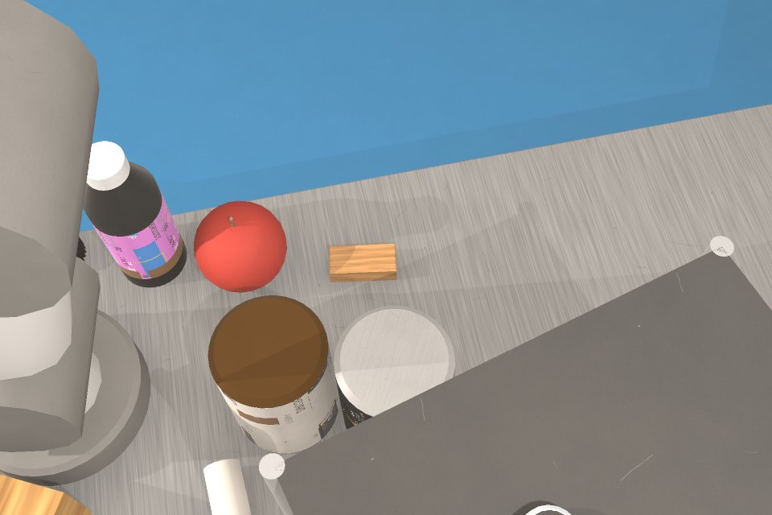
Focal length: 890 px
What distance is pixel <498, 194> from the camera at in centimetres?

It's roughly 72.0 cm from the lens.

What's the depth of pixel <678, 321> in this frame in centimetres?

I'd say 33.4 cm.

Depth reading at pixel <614, 430> in centimetres?

31.5 cm from the camera.

what is distance of the bottle at pixel <132, 217> to the camera
Report lengths in centimetres.

The depth is 60.2 cm.

